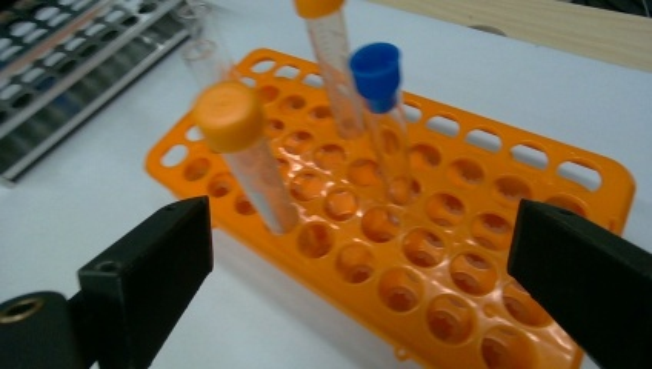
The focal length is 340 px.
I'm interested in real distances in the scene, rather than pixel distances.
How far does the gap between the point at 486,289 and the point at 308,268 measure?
3.03 inches

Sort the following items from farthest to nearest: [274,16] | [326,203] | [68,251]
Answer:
[274,16]
[68,251]
[326,203]

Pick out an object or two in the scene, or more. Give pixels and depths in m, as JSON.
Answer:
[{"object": "orange-capped tube", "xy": [245, 151], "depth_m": 0.105}, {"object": "blue-capped tube", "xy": [380, 108], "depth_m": 0.113}]

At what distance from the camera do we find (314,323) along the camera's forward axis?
186 mm

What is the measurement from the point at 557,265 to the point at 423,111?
5.13 inches

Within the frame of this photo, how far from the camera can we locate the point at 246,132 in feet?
0.326

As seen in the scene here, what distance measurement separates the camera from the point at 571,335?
7.2cm

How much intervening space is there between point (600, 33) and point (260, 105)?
0.336m

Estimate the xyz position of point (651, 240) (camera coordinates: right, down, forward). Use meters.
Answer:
(0.172, 0.030, 0.176)

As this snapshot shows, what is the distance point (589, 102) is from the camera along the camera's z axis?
0.747 ft

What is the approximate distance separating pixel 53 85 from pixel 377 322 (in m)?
0.330

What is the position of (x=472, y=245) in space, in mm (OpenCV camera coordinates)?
(65, 27, 146)

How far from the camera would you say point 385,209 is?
0.163 meters

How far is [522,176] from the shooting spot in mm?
159

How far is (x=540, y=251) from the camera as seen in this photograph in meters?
0.078

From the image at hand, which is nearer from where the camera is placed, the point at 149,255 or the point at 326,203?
the point at 149,255

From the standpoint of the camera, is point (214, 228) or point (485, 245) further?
point (214, 228)

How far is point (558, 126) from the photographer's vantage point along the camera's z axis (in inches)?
8.75
